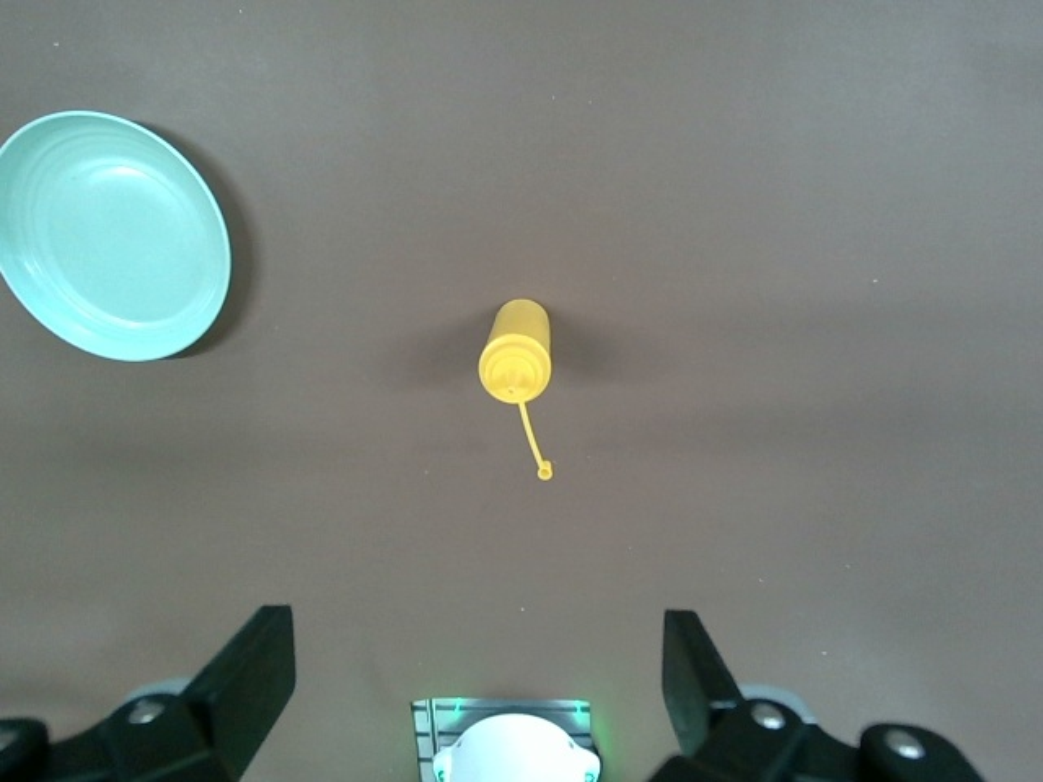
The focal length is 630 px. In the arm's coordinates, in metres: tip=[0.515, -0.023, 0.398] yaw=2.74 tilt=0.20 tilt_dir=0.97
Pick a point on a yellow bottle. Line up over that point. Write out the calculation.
Yellow bottle: pixel (515, 357)
Going straight down, the gripper lands at: (520, 364)
Offset right in the picture: about -0.003 m
Offset up in the picture: about 0.004 m
Picture right, in the arm's axes = (cos(yaw), sin(yaw)) = (cos(2.74), sin(2.74)) = (-0.920, 0.391)
Picture up, in the arm's axes = (-sin(yaw), cos(yaw)) = (-0.391, -0.920)
Move = offset right * picture right + offset up * picture up = -0.003 * (-0.920, 0.391) + 0.004 * (-0.391, -0.920) = (0.001, -0.005) m
New position = tip + move = (0.515, -0.023) + (0.001, -0.005) = (0.516, -0.028) m
Distance to move = sqrt(0.001^2 + (-0.005)^2) = 0.005 m
Lined up to begin with (within 0.02 m)? 0.005 < 0.02, so yes
